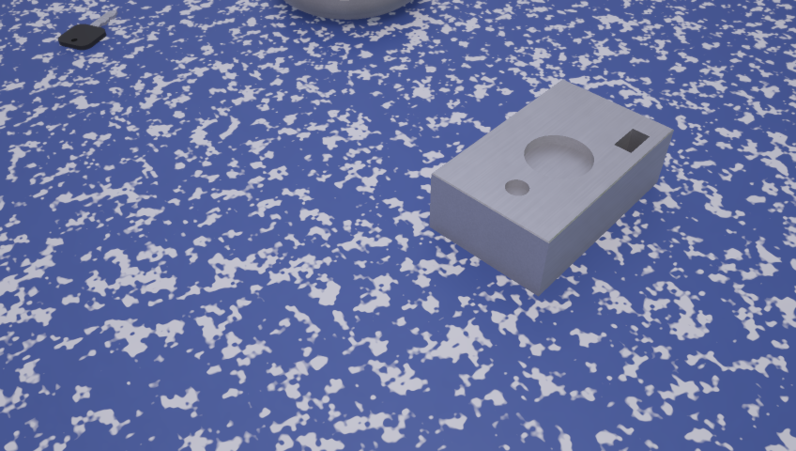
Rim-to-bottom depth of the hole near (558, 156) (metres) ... 0.006
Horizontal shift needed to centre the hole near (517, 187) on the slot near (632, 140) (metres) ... 0.066
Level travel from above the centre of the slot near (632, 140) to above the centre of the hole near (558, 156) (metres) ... 0.038
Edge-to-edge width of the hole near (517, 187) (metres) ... 0.011
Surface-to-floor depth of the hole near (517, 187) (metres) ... 0.004
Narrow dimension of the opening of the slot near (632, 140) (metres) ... 0.009
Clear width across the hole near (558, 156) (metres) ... 0.032
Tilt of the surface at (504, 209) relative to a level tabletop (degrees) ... 1
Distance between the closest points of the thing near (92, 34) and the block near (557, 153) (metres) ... 0.267
